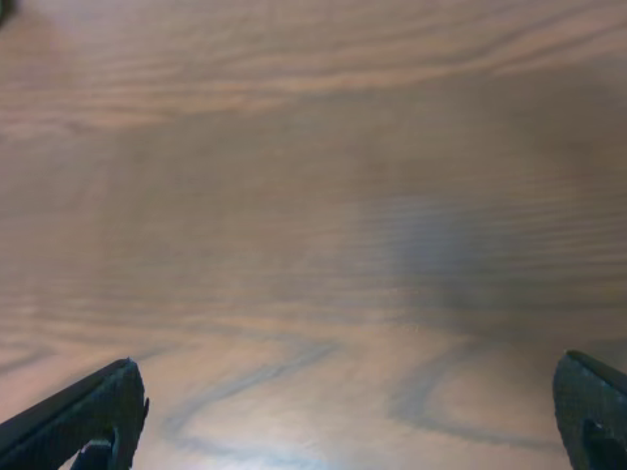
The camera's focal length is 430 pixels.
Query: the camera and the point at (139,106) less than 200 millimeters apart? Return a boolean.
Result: false
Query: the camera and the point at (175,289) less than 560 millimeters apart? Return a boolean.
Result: true
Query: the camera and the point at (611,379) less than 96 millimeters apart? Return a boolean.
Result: true
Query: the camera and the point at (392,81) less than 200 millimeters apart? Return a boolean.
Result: false
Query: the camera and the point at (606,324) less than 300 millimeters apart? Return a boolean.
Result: true
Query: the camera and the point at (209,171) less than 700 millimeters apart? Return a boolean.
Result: true
